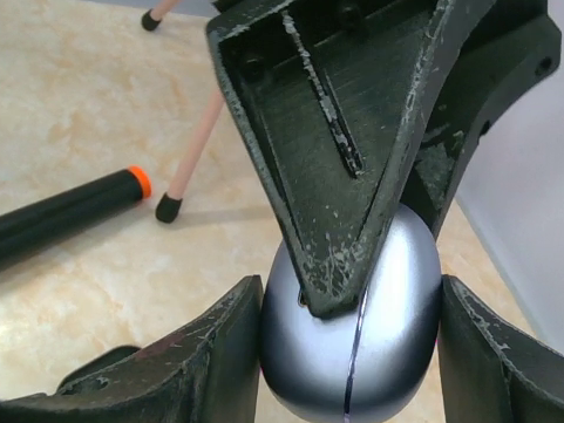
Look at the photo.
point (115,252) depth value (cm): 46
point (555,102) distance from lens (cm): 55
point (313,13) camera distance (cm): 14
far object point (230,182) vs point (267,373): point (230,182)
